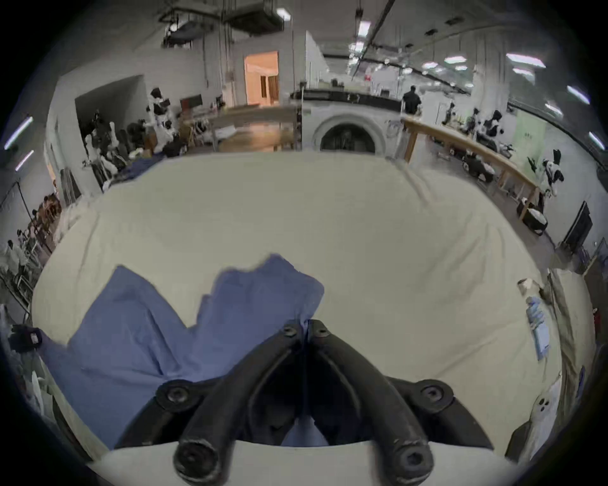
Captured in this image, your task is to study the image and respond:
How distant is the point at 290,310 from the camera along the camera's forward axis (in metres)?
0.200

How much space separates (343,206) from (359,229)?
0.248 feet

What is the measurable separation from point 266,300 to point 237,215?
0.214m

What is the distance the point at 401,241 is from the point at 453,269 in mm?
118

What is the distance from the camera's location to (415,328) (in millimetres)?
193

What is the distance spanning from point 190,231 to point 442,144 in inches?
255.87

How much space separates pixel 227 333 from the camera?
0.174 m

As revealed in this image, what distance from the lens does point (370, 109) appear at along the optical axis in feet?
2.581

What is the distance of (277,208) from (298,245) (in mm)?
120

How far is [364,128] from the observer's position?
2.911ft

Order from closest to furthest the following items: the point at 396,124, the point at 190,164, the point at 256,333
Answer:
the point at 256,333
the point at 190,164
the point at 396,124

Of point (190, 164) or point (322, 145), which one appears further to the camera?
point (322, 145)

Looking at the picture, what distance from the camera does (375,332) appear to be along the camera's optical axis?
19.7 centimetres

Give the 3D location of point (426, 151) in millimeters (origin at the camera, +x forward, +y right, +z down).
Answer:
(3115, 2771, -2075)

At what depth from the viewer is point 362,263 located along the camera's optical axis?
27.2cm

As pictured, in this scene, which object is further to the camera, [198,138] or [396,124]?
[198,138]

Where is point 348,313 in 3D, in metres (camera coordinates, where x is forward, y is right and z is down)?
(0.216, 0.057, 0.091)

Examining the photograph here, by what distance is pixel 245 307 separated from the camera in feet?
0.686

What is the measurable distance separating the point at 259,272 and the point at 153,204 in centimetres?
46.2

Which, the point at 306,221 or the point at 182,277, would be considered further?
the point at 306,221

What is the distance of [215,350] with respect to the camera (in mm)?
150

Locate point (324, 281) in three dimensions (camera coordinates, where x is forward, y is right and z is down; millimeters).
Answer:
(251, 30, 54)

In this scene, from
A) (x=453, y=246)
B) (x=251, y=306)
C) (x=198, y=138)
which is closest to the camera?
(x=251, y=306)
